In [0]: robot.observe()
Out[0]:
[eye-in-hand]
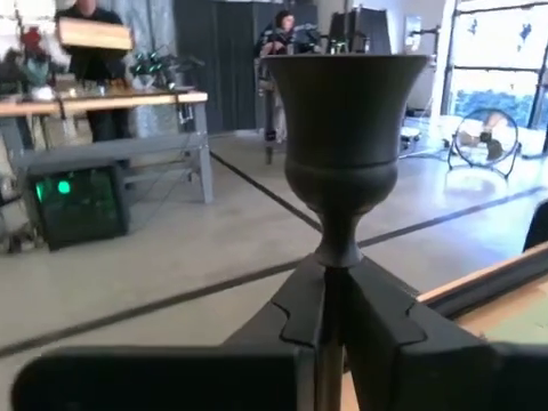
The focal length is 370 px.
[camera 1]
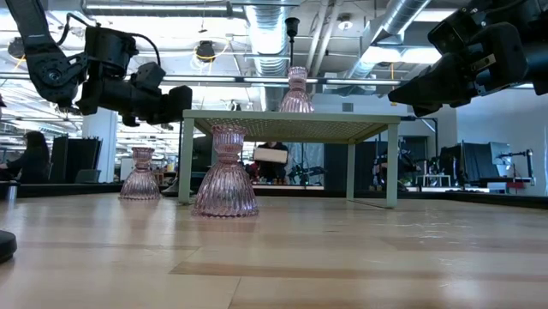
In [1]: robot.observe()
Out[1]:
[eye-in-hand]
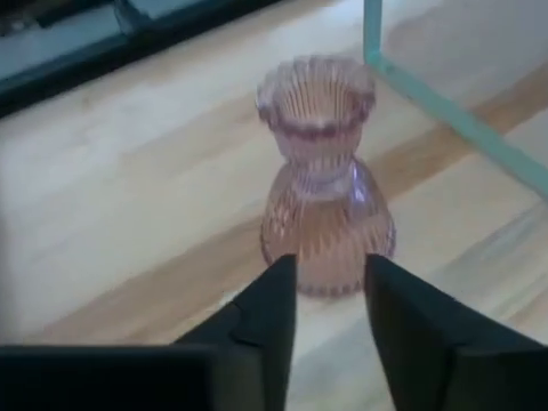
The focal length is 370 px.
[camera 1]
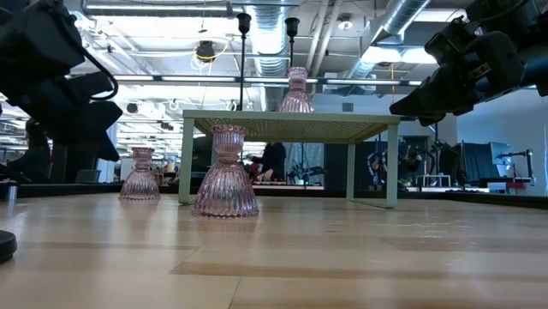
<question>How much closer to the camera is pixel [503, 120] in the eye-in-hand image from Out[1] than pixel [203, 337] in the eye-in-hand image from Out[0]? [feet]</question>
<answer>4.5 feet</answer>
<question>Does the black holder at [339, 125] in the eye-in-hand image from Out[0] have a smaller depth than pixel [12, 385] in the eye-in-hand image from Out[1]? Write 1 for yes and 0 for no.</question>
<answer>0</answer>
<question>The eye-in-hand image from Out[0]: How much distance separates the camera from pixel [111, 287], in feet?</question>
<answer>Approximately 6.5 feet</answer>
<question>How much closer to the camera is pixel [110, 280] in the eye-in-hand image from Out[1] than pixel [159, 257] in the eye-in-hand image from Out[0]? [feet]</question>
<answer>6.8 feet</answer>
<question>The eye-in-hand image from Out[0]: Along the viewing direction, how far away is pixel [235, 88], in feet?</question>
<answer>Approximately 17.0 feet</answer>
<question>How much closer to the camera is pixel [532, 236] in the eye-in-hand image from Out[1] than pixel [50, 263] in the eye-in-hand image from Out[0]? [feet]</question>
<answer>6.7 feet</answer>
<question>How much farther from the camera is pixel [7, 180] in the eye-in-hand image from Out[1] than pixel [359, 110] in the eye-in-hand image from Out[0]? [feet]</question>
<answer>0.6 feet</answer>
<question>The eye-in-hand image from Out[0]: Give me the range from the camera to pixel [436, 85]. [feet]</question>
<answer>Approximately 15.9 feet</answer>
